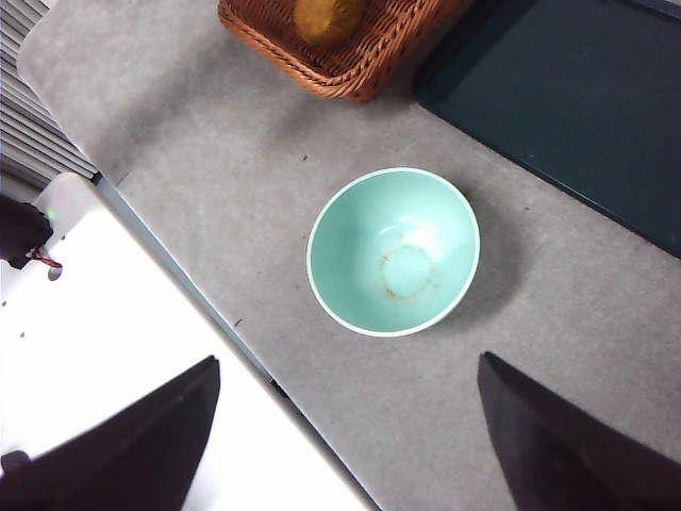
What depth would a depth sensor at the camera report for the green bowl, in cm?
37.7 centimetres.
width of the green bowl, in cm?
11.5 centimetres.
The brown fruit located at (325, 21) is how far from the green bowl located at (394, 247), in cm?
22.4 centimetres.
Is the brown basket nearer the camera than the brown fruit, or is it the reverse?
The brown basket.
